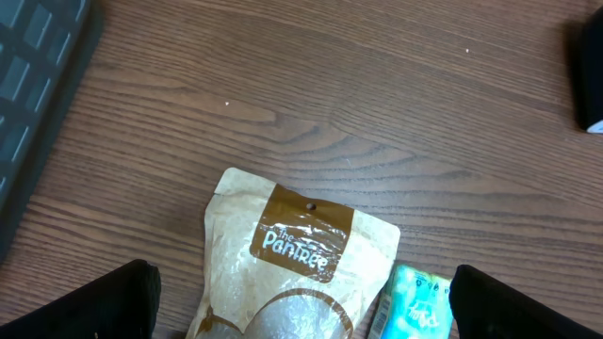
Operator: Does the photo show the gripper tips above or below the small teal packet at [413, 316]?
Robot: above
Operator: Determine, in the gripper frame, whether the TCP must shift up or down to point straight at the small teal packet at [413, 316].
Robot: down
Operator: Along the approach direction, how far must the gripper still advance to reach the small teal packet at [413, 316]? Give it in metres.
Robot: 0.087 m
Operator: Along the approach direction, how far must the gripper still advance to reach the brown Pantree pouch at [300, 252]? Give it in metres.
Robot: 0.108 m
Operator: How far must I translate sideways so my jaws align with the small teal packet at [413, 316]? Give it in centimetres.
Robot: right 8.4 cm
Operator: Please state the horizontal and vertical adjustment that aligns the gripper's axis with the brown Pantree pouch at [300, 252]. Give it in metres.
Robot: left 0.001 m / down 0.084 m
